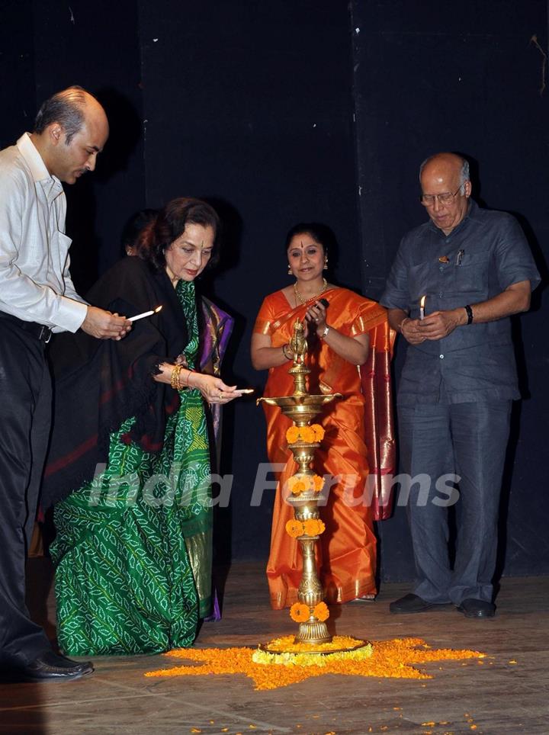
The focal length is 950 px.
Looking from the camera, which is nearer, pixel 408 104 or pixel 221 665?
pixel 221 665

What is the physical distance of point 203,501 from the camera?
11.4 ft

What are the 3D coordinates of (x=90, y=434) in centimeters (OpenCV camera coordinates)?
(-60, 22, 312)

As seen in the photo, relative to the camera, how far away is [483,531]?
3.64 meters

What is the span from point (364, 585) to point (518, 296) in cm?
138

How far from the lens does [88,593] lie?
10.2 feet

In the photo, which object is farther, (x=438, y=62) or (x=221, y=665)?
(x=438, y=62)

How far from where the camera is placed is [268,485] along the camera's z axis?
538 cm

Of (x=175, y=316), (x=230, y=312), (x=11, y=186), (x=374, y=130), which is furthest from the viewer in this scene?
(x=230, y=312)

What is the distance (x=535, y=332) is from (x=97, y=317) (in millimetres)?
2501

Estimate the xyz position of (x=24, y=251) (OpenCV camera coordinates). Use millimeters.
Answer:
(-741, -342, 2811)

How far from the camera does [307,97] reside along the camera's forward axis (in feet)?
17.5

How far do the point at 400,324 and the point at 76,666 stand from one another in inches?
75.7

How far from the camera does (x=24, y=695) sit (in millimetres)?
2500

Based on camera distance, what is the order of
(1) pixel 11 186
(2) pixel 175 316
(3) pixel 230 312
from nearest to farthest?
(1) pixel 11 186 → (2) pixel 175 316 → (3) pixel 230 312

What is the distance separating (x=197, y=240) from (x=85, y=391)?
0.68 m

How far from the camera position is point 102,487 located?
316cm

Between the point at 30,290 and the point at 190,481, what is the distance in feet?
3.43

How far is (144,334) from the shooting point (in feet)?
10.3

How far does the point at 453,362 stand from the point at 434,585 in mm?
875

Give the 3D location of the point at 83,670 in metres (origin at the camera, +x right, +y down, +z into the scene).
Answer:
(-0.55, 0.87, 2.72)

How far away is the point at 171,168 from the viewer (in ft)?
16.8
